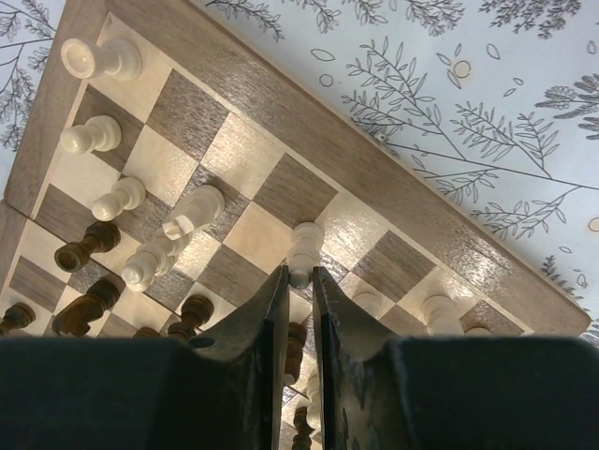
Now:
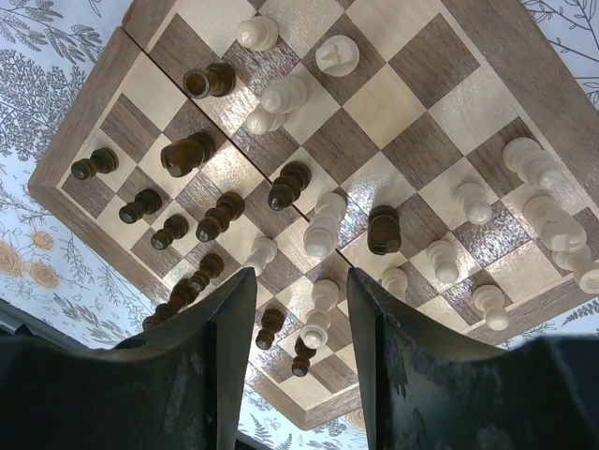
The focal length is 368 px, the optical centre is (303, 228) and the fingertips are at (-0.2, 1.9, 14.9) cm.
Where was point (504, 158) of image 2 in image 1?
[389, 268]
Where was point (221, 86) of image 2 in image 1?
[102, 247]
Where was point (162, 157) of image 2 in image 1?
[52, 328]
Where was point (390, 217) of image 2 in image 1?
[294, 339]
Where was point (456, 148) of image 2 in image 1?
[340, 265]
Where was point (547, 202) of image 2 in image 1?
[441, 302]
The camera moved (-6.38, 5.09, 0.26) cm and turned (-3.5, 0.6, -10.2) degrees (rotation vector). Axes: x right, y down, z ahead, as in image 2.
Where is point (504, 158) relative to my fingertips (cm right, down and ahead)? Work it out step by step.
In image 1: (389, 268)
Lens distortion: small
With the camera's turn undone = (389, 268) rotated by (3.5, -0.6, 10.2) degrees = (378, 260)
Shift in x = 378 - 504 = -126 px
Pixels from centre = 378 - 303 = 75 px
Depth = (focal length × move right - pixels from centre × move ahead) / shift = (368 × (-6.38) - 75 × 0.26) / (-126) = (-2347.84 - 19.5) / (-126) = -2367.34 / (-126) = 18.8 cm
Right of the camera = (x - centre x) × depth / focal length = (504 - 303) × 18.8 / 368 = 10.3 cm
Down from the camera = (y - centre y) × depth / focal length = (158 - 228) × 18.8 / 368 = -3.6 cm
Offset = (right, down, depth) - fingertips = (10.3, -3.6, 18.8) - (-0.2, 1.9, 14.9) = (10.5, -5.5, 3.9) cm
If I closed now, would that point be between the fingertips? no
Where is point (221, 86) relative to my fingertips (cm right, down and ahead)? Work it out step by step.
In image 1: (102, 247)
Lens distortion: small
With the camera's turn undone = (102, 247) rotated by (3.5, -0.6, 10.2) degrees = (98, 188)
Shift in x = 98 - 221 = -123 px
Pixels from centre = 98 - 303 = -205 px
Depth = (focal length × move right - pixels from centre × move ahead) / shift = (368 × (-6.38) - (-205) × 0.26) / (-123) = (-2347.84 - (-53.3)) / (-123) = -2294.54 / (-123) = 18.7 cm
Right of the camera = (x - centre x) × depth / focal length = (221 - 303) × 18.7 / 368 = -4.2 cm
Down from the camera = (y - centre y) × depth / focal length = (86 - 228) × 18.7 / 368 = -7.2 cm
Offset = (right, down, depth) - fingertips = (-4.2, -7.2, 18.7) - (-0.2, 1.9, 14.9) = (-4.0, -9.1, 3.8) cm
If I closed now, would that point be between the fingertips? no
